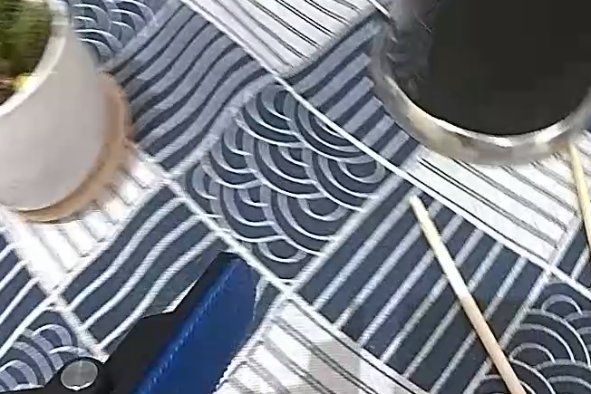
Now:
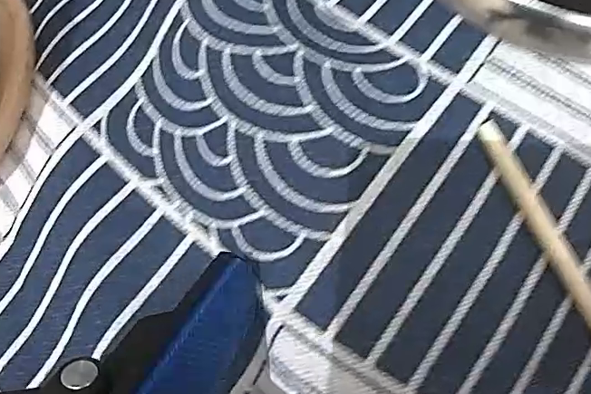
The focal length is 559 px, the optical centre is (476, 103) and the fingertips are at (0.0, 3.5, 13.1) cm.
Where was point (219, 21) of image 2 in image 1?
[259, 123]
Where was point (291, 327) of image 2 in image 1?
[292, 300]
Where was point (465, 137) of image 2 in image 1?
[402, 204]
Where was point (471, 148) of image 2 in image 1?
[406, 210]
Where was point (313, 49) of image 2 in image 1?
[315, 146]
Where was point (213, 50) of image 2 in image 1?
[253, 140]
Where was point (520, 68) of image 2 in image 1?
[439, 166]
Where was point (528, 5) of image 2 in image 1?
[446, 127]
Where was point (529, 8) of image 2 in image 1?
[446, 129]
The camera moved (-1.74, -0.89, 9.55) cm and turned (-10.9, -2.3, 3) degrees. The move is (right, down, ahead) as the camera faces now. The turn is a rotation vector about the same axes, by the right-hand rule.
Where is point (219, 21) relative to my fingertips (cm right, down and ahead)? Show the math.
Same point in image 1: (259, 123)
Lens distortion: noticeable, but triangulation still works here
Corrected for the turn = (259, 123) rotated by (10.9, 2.3, -3) degrees = (281, 27)
Shift in x = 281 − 219 = 62 px
Pixels from centre = 281 − 476 = -195 px
Depth = (focal length × move right − pixels from centre × move ahead) / shift = (559 × (-1.74) − (-195) × 9.55) / 62 = (-972.66 − (-1862.25)) / 62 = 889.59 / 62 = 14.3 cm
Right of the camera ≈ -7.1 cm
Down from the camera ≈ -2.3 cm
From the fingertips = (right, down, depth) − fingertips = (-7.1, -2.3, 14.3) − (0.0, 3.5, 13.1) = (-7.1, -5.8, 1.2) cm
Is that point where the fingertips would close? no
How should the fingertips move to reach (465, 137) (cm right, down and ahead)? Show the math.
Same point in image 1: (402, 204)
Lens distortion: too large to triangulate
Depth by eye ≈ 14.1 cm
Right of the camera = (x − centre x) × depth / focal length = (465 − 476) × 14.1 / 559 = -0.3 cm
Down from the camera = (y − centre y) × depth / focal length = (137 − 103) × 14.1 / 559 = 0.9 cm
From the fingertips = (right, down, depth) − fingertips = (-0.3, 0.9, 14.1) − (0.0, 3.5, 13.1) = (-0.3, -2.6, 1.0) cm
Is that point where the fingertips would close? no
